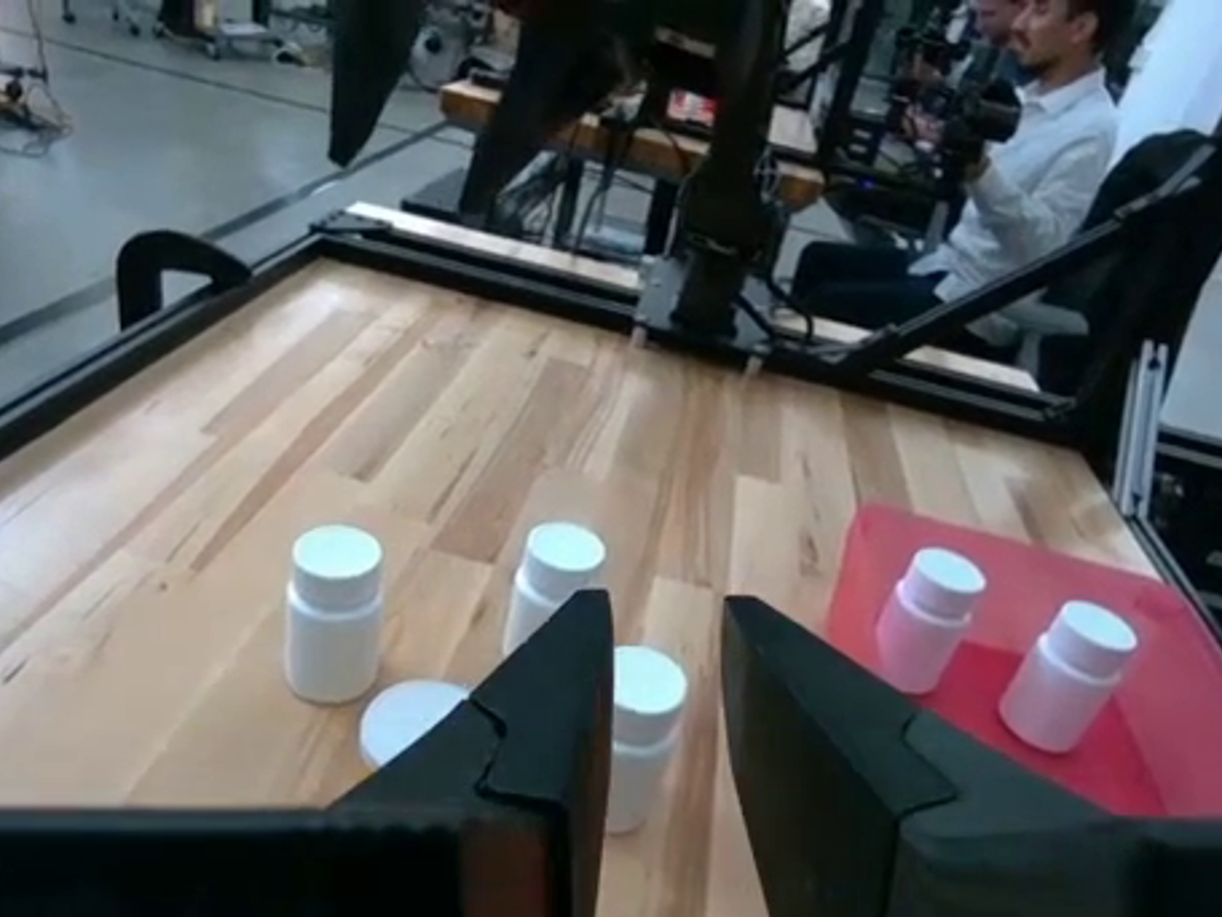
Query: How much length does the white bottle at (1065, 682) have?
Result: 7.8 cm end to end.
